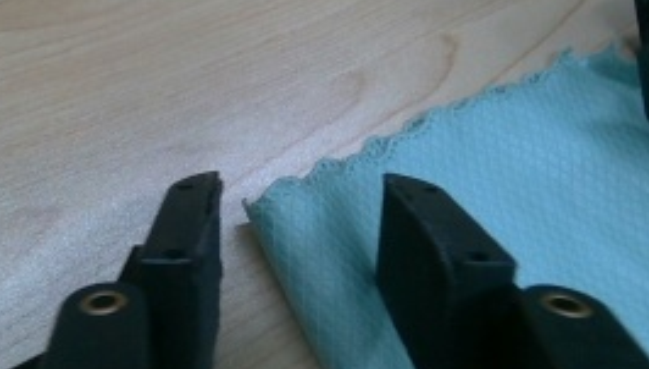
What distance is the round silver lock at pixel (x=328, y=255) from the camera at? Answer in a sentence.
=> This photo doesn't show any round silver lock.
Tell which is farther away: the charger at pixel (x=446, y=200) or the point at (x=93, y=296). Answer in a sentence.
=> I can't spot any charger.
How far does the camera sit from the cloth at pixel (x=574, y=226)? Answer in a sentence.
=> The camera sees the cloth at pixel (x=574, y=226) at a depth of 0.139 meters.
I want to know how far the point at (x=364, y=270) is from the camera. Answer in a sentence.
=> The camera is separated from the point at (x=364, y=270) by 0.100 meters.
